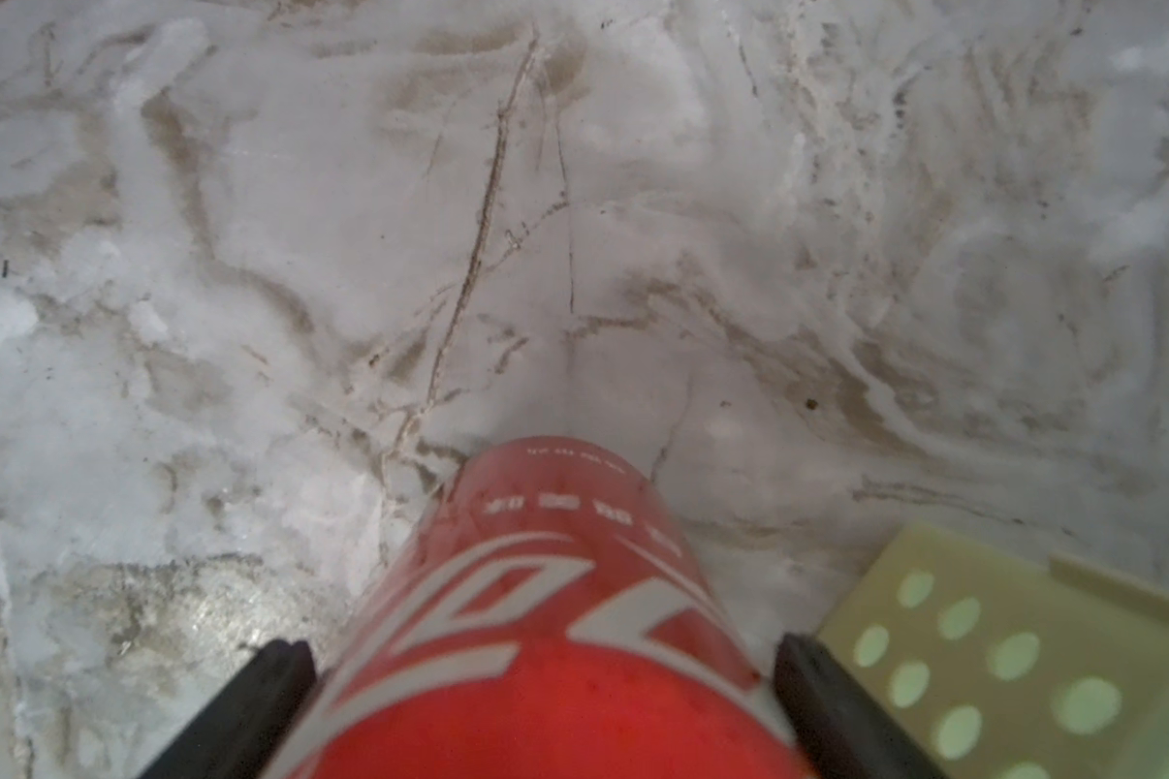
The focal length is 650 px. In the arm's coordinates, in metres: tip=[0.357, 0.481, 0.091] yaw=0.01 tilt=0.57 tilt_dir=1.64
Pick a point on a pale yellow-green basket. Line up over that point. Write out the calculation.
Pale yellow-green basket: pixel (995, 648)
Spot straight below the gripper: (559, 551)
Error right in the image ≈ 0.073 m
Error up in the image ≈ -0.001 m
Image right, in the arm's axes = (cos(yaw), sin(yaw)) = (cos(0.01), sin(0.01)) = (1.000, 0.010)
Image up, in the arm's axes = (-sin(yaw), cos(yaw)) = (-0.010, 1.000)
Move = error right · image right + error up · image up = 0.073 · (1.000, 0.010) + (-0.001) · (-0.010, 1.000) = (0.073, 0.000) m
New position = tip + move = (0.357, 0.481) + (0.073, 0.000) = (0.430, 0.481) m
Distance to move = √(0.073² + 0.000²) = 0.073 m
Lined up to begin with (within 0.02 m)? 0.073 ≥ 0.02, so no
